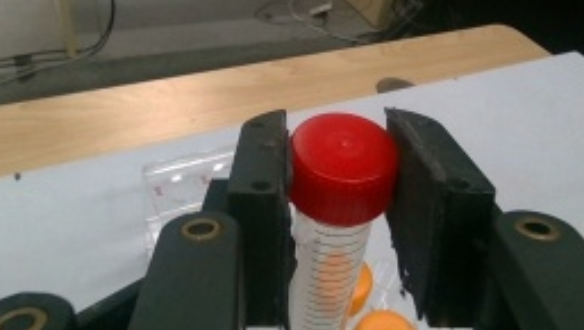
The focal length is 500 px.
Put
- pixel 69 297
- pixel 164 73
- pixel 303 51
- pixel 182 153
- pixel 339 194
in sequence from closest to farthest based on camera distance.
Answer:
1. pixel 339 194
2. pixel 69 297
3. pixel 182 153
4. pixel 164 73
5. pixel 303 51

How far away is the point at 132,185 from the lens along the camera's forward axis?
1.102 ft

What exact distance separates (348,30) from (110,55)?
0.908 metres

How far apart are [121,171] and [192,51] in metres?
1.389

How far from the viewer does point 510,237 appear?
2.71 inches

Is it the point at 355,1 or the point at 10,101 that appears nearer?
the point at 10,101

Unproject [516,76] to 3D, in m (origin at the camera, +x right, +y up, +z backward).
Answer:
(0.238, 0.094, -0.521)

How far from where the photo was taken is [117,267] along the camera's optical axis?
29.0 cm

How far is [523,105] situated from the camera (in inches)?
19.01

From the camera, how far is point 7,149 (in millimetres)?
366

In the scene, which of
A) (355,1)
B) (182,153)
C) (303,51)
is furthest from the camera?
(355,1)

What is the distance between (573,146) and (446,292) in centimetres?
43.3

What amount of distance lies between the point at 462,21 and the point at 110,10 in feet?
3.967

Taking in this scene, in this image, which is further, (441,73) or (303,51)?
(303,51)

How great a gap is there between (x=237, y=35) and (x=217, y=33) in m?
0.075

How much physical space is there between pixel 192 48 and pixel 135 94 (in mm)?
1301

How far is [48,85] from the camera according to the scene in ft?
4.671

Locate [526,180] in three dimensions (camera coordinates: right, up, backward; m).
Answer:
(0.190, -0.013, -0.403)

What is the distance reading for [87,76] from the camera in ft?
4.850

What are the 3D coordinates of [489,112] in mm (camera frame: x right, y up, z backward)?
(186, 49, -465)

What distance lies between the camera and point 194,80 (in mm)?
461

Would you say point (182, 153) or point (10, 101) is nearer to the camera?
point (182, 153)

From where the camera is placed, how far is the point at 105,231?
1.005 feet
